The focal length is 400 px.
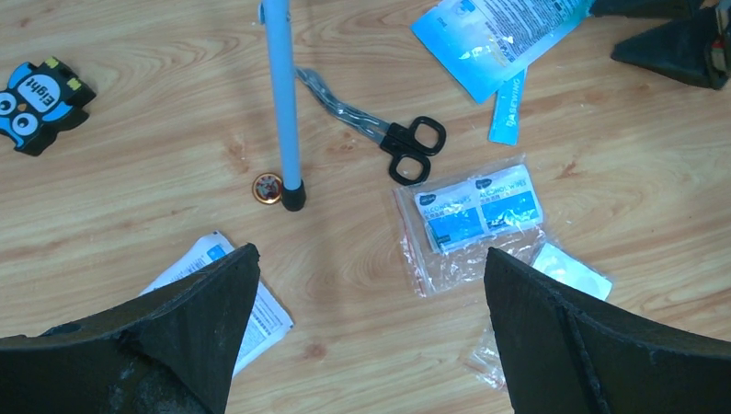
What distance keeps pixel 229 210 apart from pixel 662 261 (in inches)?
14.63

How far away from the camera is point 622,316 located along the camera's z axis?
8.6 cm

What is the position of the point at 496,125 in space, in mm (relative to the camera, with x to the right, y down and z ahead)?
(114, -71, 342)

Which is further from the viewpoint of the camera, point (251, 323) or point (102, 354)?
point (251, 323)

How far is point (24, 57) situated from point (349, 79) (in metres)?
0.27

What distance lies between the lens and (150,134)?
329mm

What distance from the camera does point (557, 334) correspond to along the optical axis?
0.09 m

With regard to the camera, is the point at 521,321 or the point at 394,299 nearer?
the point at 521,321

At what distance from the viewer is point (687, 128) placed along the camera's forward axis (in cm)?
35.4

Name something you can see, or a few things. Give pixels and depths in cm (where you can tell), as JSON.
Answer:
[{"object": "narrow blue strip", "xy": [508, 107], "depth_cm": 34.4}, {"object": "large blue-white pouch", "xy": [499, 28], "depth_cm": 34.5}, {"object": "clear zip bag", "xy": [427, 261]}]

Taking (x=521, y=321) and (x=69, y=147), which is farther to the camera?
(x=69, y=147)

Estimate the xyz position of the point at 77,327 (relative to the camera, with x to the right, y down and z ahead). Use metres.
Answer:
(-0.056, 0.023, 0.077)

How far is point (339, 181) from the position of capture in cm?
33.2

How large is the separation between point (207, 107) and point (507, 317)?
0.30 meters

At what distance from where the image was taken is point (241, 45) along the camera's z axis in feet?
1.12

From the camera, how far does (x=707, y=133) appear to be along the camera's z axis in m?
0.35

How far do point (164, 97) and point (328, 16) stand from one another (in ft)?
0.51

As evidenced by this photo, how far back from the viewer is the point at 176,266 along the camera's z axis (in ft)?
0.99
